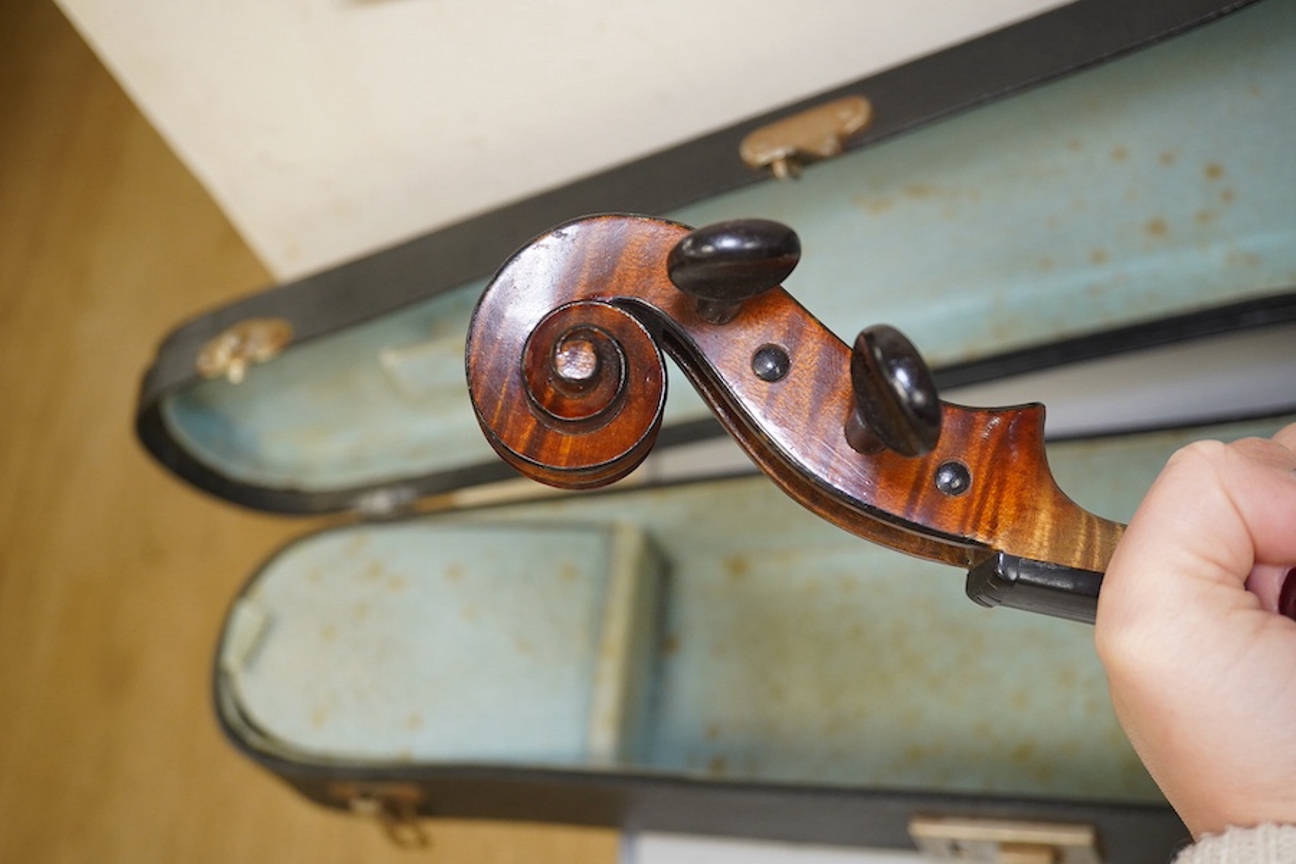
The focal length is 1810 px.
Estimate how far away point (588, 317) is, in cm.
36.0
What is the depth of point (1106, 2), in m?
0.436
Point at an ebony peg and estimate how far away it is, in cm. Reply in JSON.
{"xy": [732, 264], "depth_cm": 33.1}
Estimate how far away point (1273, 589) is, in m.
0.340
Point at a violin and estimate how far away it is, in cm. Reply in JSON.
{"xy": [766, 399], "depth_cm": 37.4}
